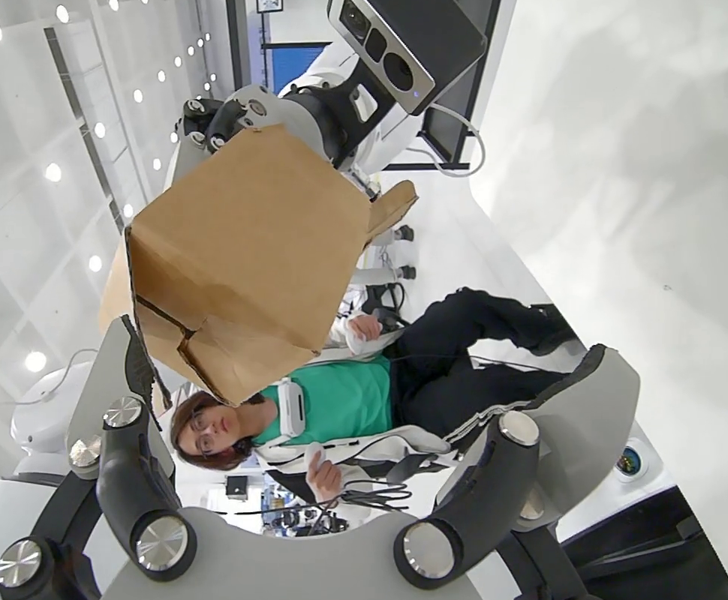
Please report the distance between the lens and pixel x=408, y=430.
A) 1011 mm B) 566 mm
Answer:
A)
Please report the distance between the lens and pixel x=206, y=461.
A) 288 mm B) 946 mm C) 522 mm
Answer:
B)
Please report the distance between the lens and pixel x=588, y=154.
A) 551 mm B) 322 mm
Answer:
B)
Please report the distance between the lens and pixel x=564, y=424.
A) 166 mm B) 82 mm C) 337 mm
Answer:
B)
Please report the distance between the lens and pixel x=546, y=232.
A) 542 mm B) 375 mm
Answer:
B)
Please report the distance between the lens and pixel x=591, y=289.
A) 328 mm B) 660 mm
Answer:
A)
